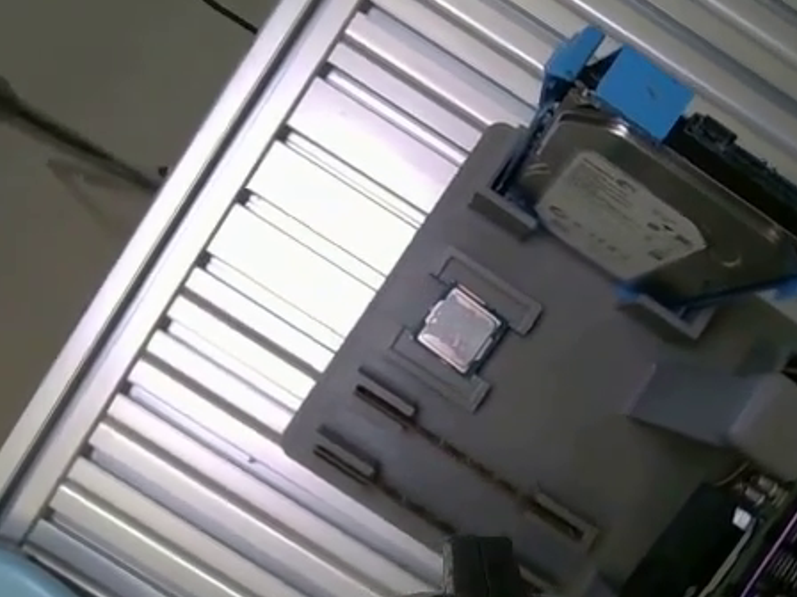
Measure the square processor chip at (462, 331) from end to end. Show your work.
Actual size: about 3.5 cm
Edge pixels: (433, 309), (488, 351)
Size in the image = sqrt((488 - 433)^2 + (351 - 309)^2) = 69 px
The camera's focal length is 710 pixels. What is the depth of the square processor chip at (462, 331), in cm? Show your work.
Distance = focal length * actual size / size in the image = 710 * 3.5 / 69 = 36.0 cm
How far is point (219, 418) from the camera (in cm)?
37.4
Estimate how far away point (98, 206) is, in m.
1.144
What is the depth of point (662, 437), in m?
0.370
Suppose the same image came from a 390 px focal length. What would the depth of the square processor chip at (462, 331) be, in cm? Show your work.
Distance = focal length * actual size / size in the image = 390 * 3.5 / 69 = 19.8 cm
